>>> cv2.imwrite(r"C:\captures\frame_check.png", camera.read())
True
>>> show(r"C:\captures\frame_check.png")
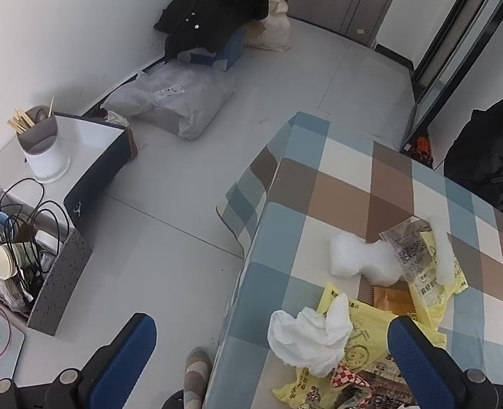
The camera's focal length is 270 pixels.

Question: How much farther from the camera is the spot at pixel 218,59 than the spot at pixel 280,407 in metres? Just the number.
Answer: 0.985

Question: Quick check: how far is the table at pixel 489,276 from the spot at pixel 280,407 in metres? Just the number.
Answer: 0.319

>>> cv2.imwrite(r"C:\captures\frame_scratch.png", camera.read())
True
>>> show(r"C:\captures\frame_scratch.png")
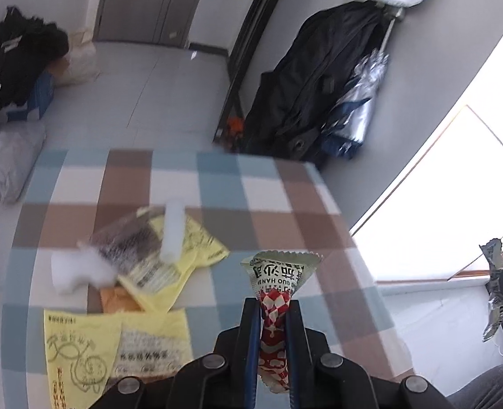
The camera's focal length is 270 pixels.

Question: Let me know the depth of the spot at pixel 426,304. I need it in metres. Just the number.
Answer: 0.949

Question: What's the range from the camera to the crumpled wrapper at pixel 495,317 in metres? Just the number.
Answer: 0.102

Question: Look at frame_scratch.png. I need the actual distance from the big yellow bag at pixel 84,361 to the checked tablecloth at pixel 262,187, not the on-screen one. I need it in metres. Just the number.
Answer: 0.314

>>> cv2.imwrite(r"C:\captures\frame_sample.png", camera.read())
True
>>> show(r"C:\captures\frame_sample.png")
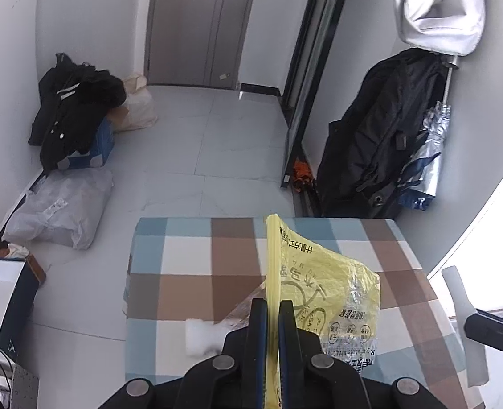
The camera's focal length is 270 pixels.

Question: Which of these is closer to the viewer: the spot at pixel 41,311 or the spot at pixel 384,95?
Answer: spot at pixel 384,95

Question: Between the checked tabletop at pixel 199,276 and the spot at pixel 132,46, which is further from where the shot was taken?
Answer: spot at pixel 132,46

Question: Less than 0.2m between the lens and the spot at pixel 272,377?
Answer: Yes.

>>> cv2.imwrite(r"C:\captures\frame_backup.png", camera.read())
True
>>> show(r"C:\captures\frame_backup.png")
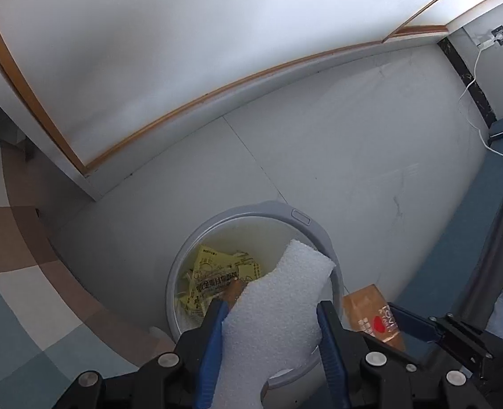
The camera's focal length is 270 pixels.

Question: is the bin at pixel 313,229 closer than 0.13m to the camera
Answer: No.

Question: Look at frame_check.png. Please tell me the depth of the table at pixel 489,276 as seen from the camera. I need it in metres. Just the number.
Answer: 0.255

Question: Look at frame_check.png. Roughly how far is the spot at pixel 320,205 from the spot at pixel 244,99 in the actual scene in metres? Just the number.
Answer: 0.921

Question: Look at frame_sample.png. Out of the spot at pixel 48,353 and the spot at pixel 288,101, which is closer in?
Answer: spot at pixel 48,353

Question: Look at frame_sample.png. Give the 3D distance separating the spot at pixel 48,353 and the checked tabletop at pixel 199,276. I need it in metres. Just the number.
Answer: 0.621

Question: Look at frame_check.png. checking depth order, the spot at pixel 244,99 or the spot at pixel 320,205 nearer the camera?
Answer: spot at pixel 320,205

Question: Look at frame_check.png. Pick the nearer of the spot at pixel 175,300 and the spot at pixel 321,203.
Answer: spot at pixel 321,203

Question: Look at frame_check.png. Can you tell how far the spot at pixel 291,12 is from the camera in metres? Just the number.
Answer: 1.988

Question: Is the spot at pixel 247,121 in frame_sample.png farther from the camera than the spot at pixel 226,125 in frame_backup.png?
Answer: Yes.

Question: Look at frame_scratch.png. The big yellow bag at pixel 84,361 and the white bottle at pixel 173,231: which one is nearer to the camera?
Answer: big yellow bag

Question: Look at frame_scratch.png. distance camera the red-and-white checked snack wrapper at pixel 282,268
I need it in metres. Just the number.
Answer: 0.118

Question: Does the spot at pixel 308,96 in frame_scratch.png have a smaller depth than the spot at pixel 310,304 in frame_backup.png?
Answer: No.

